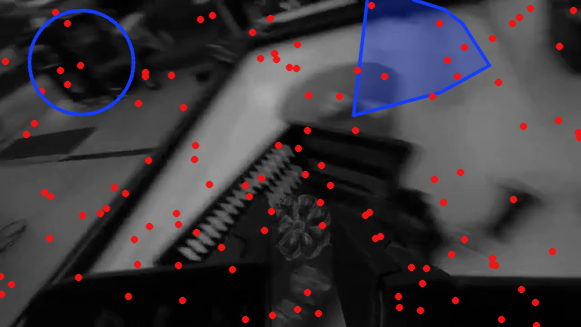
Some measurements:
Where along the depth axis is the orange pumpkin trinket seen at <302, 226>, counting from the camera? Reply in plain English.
The depth is 0.10 meters.

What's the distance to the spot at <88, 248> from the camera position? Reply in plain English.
0.28 meters, roughly.

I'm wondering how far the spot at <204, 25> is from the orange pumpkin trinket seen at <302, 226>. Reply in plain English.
The distance is about 2.34 meters.

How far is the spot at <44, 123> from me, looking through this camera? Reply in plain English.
The spot at <44, 123> sits about 3.58 meters away.

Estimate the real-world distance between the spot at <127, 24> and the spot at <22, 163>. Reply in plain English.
Roughly 2.03 meters in a straight line.

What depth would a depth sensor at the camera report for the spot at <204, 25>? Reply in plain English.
2.10 meters or so.

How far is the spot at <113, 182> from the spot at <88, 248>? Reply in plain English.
It's about 2.05 meters.

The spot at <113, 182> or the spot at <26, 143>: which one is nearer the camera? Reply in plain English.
Closer: the spot at <113, 182>

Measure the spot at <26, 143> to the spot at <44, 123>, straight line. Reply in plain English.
My estimate is 0.42 meters.

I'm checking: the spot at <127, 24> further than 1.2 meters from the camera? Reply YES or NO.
YES

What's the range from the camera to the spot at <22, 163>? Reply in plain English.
Roughly 2.85 meters from the viewpoint.

